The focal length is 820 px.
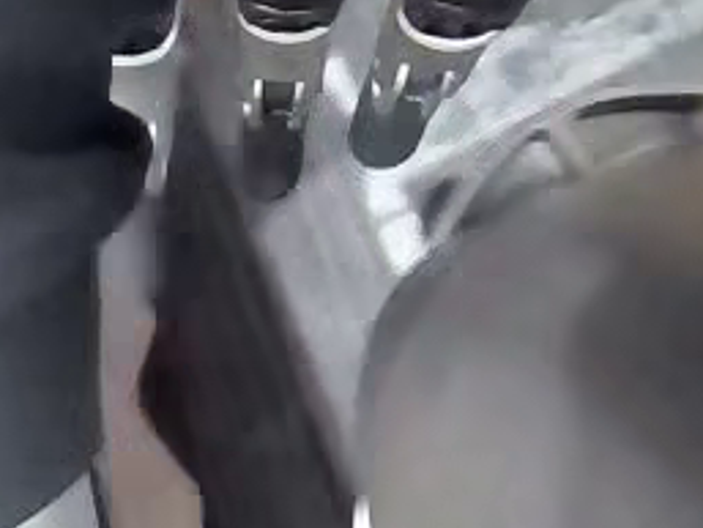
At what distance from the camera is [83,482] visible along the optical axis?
0.077m

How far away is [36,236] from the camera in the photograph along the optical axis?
58 mm

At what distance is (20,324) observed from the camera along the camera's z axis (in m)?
0.060

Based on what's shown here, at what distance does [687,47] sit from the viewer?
2.247 feet

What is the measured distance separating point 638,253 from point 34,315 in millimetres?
83

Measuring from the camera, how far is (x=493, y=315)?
0.127 meters

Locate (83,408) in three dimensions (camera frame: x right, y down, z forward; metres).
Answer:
(-0.024, 0.013, 0.071)

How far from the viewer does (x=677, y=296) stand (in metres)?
0.109

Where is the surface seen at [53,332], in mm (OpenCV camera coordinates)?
(-24, 5, 63)

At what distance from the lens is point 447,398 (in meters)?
0.122

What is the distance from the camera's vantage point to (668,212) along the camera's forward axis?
123 mm

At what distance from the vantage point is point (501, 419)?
0.115 metres

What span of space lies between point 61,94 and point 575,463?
76 mm

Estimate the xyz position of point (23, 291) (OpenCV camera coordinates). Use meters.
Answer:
(-0.025, 0.002, 0.059)
